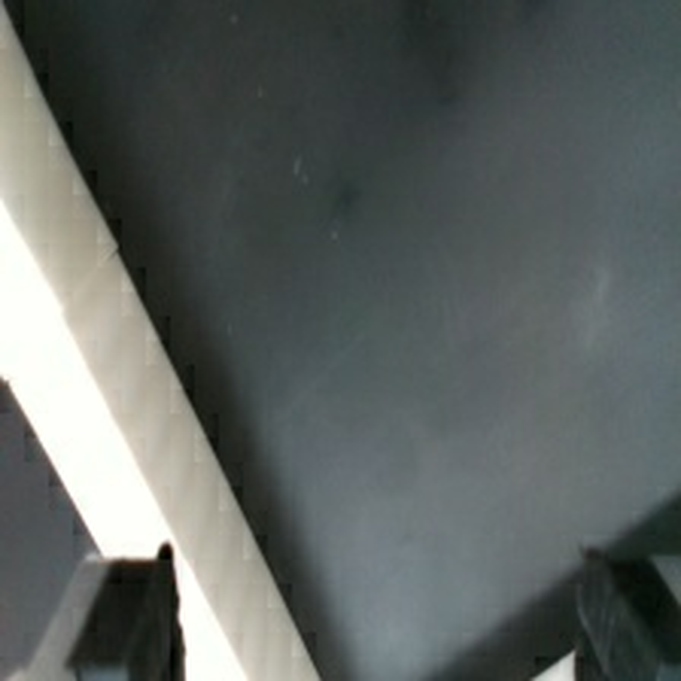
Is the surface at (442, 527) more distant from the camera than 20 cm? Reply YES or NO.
NO
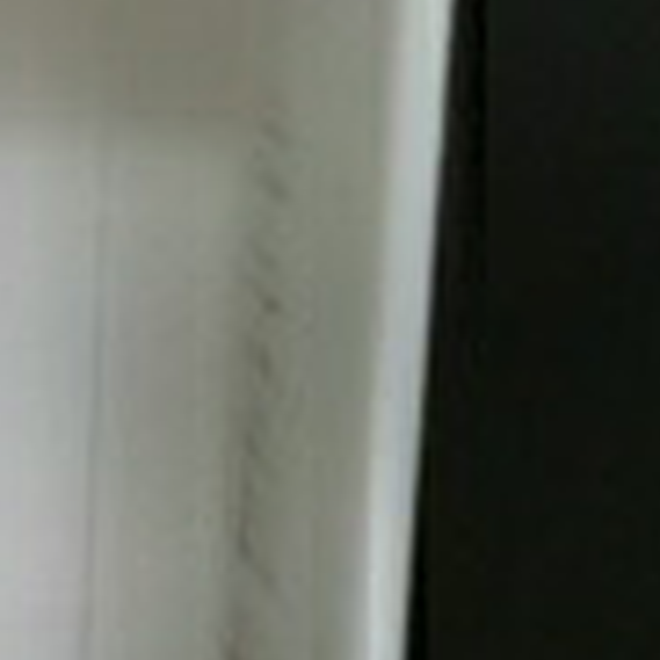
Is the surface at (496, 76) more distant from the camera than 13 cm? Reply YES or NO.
YES
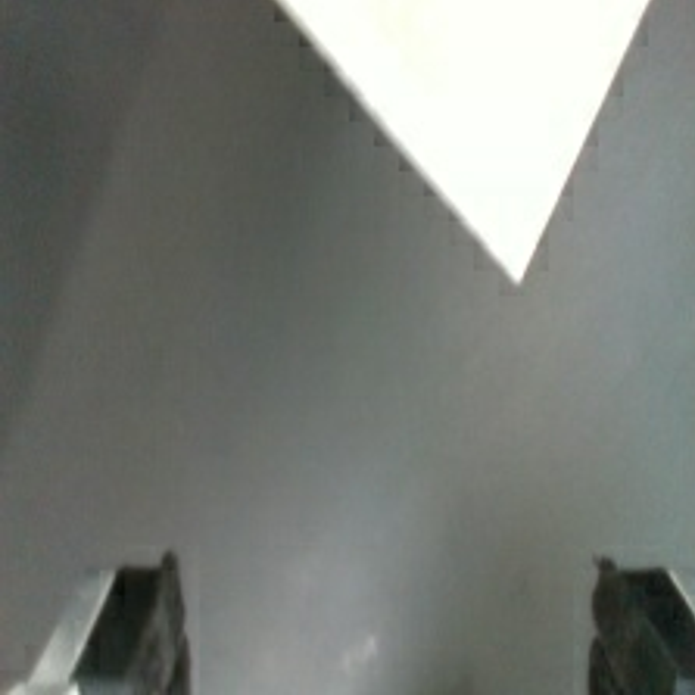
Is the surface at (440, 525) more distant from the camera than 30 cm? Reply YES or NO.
NO
